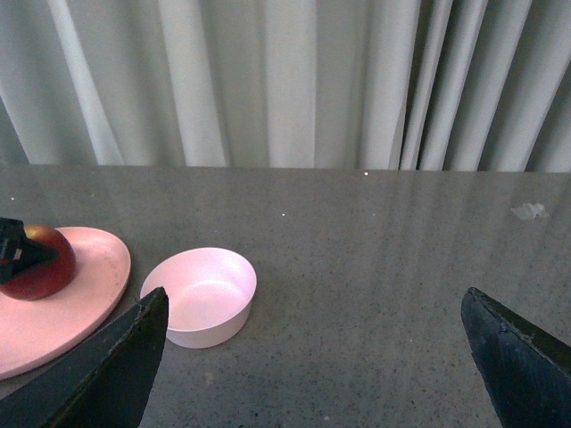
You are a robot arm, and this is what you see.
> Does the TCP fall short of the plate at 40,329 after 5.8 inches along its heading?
yep
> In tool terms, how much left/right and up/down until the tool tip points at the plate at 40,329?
10.8 inches to the left / 8.9 inches down
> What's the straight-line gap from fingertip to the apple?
16.7 inches
